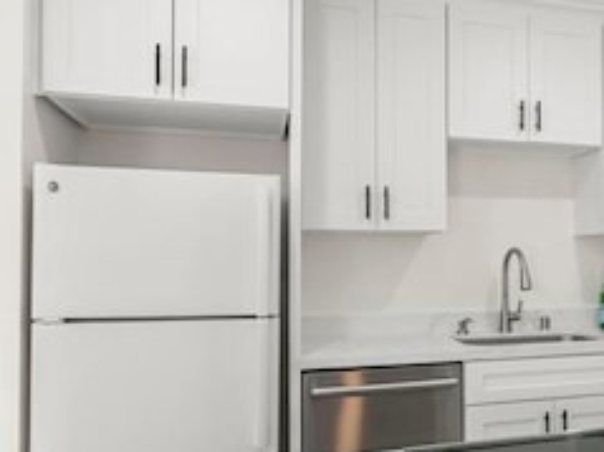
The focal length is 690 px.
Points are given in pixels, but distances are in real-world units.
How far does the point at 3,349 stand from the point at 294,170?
1.04 metres

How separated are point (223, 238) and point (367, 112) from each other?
2.89ft

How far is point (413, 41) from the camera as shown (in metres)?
2.92

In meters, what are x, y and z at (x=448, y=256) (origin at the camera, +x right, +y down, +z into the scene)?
(0.69, 0.14, 3.15)

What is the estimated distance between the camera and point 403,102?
9.50ft

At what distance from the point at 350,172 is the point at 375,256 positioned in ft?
1.52

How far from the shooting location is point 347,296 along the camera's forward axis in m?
3.11

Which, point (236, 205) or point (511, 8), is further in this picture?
point (511, 8)

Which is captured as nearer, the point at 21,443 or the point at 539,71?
the point at 21,443

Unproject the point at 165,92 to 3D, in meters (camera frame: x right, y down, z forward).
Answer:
(-0.41, -0.44, 2.57)

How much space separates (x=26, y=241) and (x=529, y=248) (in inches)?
79.8

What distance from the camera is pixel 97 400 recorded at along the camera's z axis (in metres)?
2.30

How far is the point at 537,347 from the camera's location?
99.9 inches

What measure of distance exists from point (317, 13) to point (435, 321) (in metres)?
1.39

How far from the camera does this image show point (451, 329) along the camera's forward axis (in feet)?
10.1

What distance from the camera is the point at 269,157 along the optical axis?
10.3 feet

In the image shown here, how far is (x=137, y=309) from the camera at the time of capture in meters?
2.33

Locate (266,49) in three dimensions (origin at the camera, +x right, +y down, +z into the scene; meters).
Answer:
(-0.09, -0.62, 2.61)

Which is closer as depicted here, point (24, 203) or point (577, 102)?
point (24, 203)

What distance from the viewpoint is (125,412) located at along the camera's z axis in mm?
2296

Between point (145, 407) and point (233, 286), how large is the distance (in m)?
0.45
